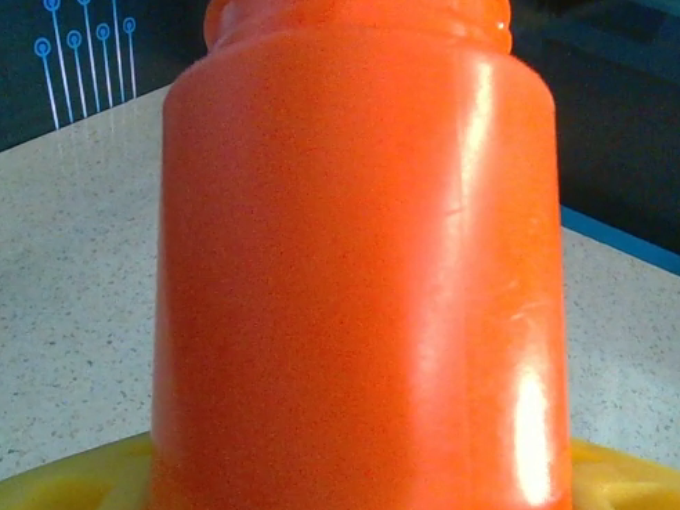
Prompt: Depth-wise, which is further back, the spot at column 619, row 429 or the spot at column 647, row 502? Reply in plain English.
Response: Farther: the spot at column 619, row 429

Prompt: Depth-wise, which is further back, the spot at column 676, row 422 or the spot at column 134, row 42? Reply in plain English.
Response: Farther: the spot at column 134, row 42

Prompt: Depth-wise, which is further back, the spot at column 152, row 173 or the spot at column 612, row 210? Reply in plain English.
Response: Farther: the spot at column 612, row 210

Prompt: What's the z-distance of the spot at column 502, row 178 from the camera, in centimeters? Reply in plain English.
Response: Roughly 5.4 cm from the viewpoint.

Prompt: how far away is the spot at column 676, row 422 from the spot at column 619, row 429
[centimeters] Reply in plain English.
Response: ~5.6 cm

Prompt: how far is the spot at column 134, row 42 from the spot at column 647, row 502 in real life
[centimeters] Reply in plain English.
Response: That's roughly 67.4 cm.

